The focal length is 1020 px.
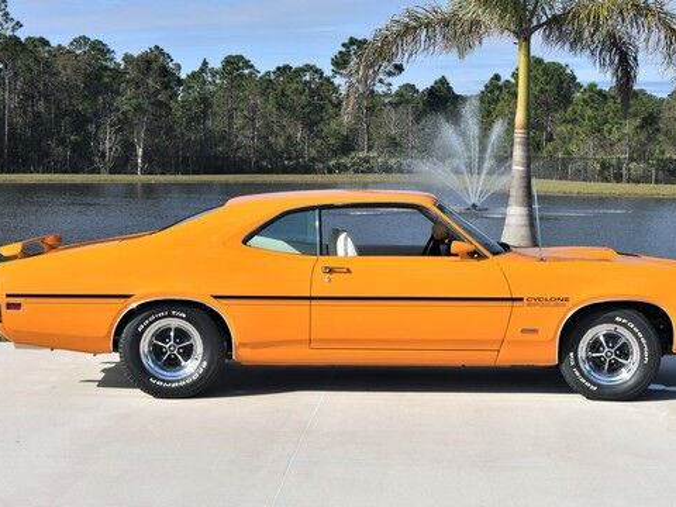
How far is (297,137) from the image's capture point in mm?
79046

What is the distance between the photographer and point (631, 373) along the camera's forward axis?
642cm

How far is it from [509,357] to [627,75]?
486 inches

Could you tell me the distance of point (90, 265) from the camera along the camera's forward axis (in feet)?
21.3

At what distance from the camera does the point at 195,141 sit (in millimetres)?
77584

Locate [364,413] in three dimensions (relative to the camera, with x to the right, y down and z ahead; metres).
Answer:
(0.16, 0.97, 6.17)

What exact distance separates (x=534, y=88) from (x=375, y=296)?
68030 mm

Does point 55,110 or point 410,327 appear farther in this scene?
point 55,110

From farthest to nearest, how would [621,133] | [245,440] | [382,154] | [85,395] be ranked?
[382,154]
[621,133]
[85,395]
[245,440]

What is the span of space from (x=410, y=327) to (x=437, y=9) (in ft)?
38.3

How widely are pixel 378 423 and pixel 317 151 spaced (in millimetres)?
72409

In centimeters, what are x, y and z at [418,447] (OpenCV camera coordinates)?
(44, 104, 546)

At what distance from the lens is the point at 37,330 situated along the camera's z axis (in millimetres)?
6474

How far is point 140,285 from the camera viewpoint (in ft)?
21.1

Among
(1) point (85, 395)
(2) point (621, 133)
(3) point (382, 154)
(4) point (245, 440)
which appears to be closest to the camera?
(4) point (245, 440)

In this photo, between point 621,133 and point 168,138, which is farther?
point 168,138

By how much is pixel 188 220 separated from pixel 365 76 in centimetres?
1083

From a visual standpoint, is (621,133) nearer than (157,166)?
Yes

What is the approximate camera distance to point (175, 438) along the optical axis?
5647mm

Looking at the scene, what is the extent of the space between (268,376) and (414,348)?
4.29 feet

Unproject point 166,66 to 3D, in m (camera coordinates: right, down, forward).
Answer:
(-13.15, -14.35, 78.80)

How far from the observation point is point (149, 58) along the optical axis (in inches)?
2980

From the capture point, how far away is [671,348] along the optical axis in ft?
21.5
